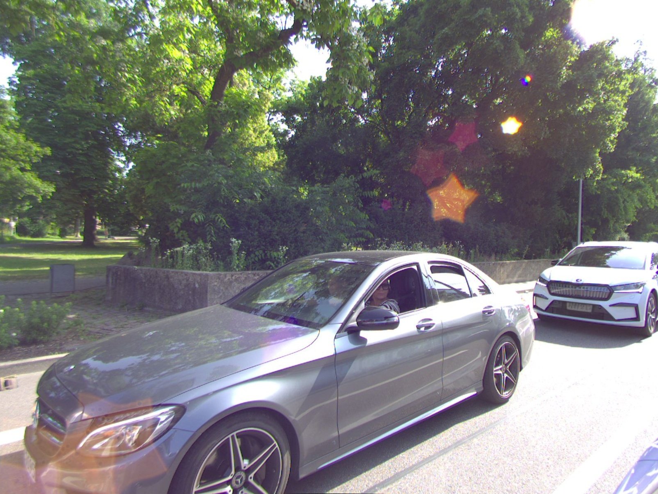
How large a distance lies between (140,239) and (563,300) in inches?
340

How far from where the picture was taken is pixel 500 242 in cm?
1602

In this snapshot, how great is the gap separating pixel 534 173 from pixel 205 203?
54.6 ft

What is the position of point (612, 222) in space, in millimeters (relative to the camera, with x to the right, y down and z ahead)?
(15610, -1299, 22252)

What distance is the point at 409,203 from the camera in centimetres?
1489

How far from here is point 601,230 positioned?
75.0 feet

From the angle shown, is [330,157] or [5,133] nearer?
[330,157]

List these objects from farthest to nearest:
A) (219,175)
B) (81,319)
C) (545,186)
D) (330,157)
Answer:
(545,186)
(330,157)
(219,175)
(81,319)

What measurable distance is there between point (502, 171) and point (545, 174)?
196 inches

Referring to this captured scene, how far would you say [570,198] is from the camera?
72.0 ft

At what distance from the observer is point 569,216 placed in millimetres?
21077

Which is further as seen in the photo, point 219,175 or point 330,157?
point 330,157

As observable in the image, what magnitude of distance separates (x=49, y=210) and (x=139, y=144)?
76.0ft

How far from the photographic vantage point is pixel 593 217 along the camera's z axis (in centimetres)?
2261

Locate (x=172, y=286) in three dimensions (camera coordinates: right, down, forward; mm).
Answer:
(-2858, 693, 7489)

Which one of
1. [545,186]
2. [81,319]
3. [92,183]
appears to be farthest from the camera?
[92,183]

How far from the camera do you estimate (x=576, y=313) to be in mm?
6989

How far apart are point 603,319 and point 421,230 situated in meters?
6.88

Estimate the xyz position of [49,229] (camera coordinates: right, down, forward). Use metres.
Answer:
(-38.17, -2.27, 56.49)

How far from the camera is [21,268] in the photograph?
16.2 meters

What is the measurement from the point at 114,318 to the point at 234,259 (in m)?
2.23

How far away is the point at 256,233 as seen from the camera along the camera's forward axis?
353 inches

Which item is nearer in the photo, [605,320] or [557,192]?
[605,320]
